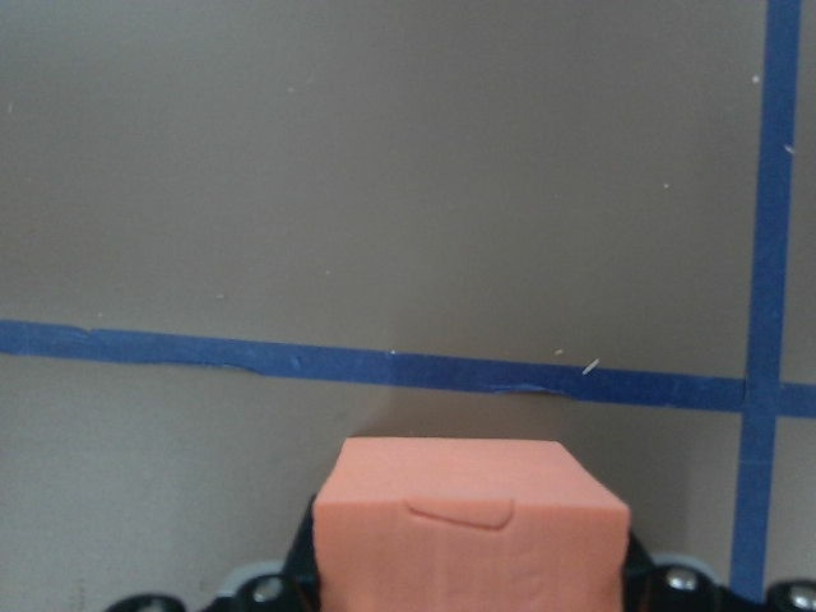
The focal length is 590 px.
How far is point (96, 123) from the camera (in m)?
0.173
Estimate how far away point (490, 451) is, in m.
0.151
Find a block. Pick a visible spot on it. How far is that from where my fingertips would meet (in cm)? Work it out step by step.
Where the fingertips would meet: at (454, 521), depth ≈ 16.0 cm
Block: at (431, 523), depth ≈ 11.0 cm
Ahead = object depth - fingertip depth = 11.0 - 16.0 = -5.0 cm
Right of the fingertips ≈ -0.8 cm
Down from the fingertips ≈ -1.8 cm
Distance = sqrt(ahead^2 + right^2 + down^2) = sqrt((-5.0)^2 + (-0.8)^2 + (-1.8)^2) = 5.4 cm
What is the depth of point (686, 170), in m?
0.170
